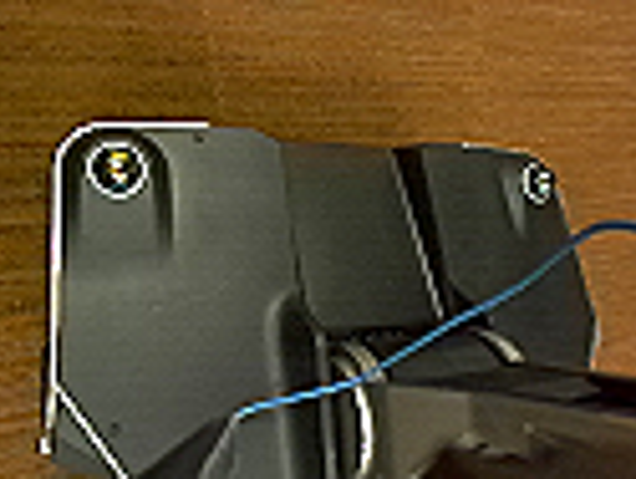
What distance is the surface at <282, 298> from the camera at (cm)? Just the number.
46.1
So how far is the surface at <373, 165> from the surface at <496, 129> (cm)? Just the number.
56.4
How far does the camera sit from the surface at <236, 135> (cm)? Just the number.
49.5
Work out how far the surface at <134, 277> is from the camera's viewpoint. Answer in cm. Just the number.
42.1
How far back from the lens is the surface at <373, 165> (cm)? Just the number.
61.5
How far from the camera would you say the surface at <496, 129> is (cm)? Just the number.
105.2
